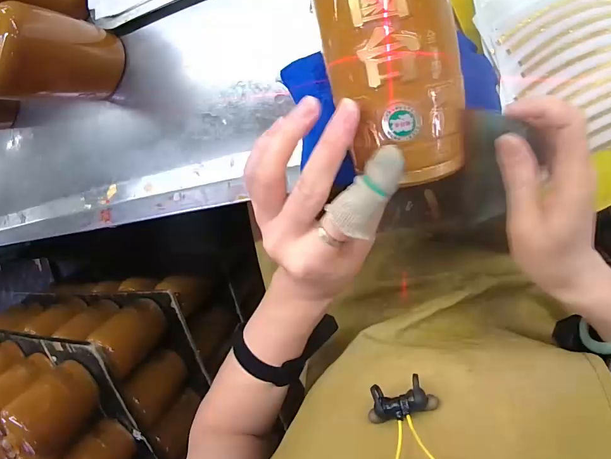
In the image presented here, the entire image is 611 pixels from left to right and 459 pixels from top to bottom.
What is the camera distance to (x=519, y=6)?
0.242 m

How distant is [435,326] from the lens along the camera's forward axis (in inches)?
11.99

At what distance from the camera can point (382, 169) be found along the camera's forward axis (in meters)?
0.210

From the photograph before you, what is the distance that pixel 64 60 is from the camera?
1.081 ft

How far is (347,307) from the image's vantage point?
0.405m

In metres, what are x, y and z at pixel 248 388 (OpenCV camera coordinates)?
(-0.056, 0.148, 0.340)

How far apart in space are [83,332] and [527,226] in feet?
2.168

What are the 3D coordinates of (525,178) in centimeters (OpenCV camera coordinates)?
(13.1, -2.8, 20.5)

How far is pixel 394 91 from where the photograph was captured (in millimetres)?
195

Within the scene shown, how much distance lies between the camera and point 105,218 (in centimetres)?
41.3

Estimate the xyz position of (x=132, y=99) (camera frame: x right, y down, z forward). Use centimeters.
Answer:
(-18.8, -12.8, 36.8)

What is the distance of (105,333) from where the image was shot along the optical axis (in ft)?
1.875

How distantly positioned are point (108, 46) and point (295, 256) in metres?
0.310

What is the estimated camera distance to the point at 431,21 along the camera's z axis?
0.181 metres
